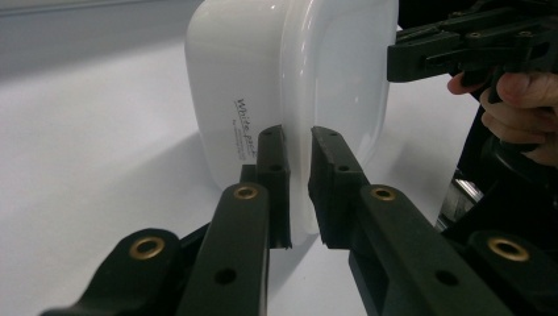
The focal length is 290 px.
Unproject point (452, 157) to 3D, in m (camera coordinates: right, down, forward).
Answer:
(0.208, -0.001, 0.342)

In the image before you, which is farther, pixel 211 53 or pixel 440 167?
pixel 440 167

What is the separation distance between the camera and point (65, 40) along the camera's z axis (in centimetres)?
17.8

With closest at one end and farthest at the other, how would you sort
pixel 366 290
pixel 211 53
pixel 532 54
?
pixel 366 290, pixel 211 53, pixel 532 54

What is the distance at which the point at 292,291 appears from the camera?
0.544 feet

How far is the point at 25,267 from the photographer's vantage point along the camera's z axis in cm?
11.7

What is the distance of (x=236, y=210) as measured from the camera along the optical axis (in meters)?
0.070

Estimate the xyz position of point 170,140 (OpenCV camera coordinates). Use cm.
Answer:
(-6.8, -1.1, 17.8)

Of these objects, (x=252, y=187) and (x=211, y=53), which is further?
(x=211, y=53)

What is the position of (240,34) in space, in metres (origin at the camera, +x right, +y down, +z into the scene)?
(-0.016, -0.051, 0.118)

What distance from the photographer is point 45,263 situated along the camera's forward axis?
120mm

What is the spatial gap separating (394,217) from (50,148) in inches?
6.43

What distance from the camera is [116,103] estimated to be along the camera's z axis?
17.3cm

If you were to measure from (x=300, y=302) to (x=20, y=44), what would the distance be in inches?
8.64

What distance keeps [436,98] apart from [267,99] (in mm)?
363

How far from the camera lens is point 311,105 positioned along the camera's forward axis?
0.391ft

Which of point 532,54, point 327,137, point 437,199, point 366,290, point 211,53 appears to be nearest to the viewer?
point 366,290

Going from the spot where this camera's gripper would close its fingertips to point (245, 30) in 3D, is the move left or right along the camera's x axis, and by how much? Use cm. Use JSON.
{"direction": "left", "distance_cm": 2.4}

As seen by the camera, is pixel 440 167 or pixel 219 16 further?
pixel 440 167

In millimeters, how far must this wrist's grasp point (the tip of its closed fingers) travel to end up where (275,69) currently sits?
40

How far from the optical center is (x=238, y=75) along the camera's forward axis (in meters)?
0.127

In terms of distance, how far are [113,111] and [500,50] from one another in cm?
22.4

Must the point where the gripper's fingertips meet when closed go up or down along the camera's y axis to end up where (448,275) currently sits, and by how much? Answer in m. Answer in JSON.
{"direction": "down", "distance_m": 0.019}

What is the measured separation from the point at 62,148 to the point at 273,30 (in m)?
0.123

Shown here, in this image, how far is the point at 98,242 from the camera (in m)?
0.133

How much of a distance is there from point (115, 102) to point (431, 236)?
0.594ft

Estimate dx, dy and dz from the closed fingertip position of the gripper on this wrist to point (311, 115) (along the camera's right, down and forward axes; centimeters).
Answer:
(0.4, -2.0, 1.0)
